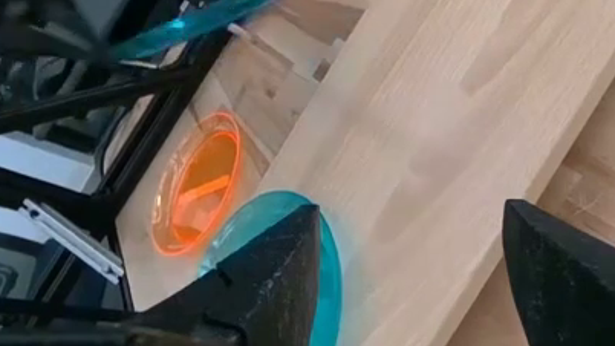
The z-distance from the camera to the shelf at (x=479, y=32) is 268 millimetres.
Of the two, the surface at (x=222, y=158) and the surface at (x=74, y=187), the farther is the surface at (x=74, y=187).
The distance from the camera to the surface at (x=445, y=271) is 234 millimetres.
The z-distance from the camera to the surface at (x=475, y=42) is 269 millimetres.
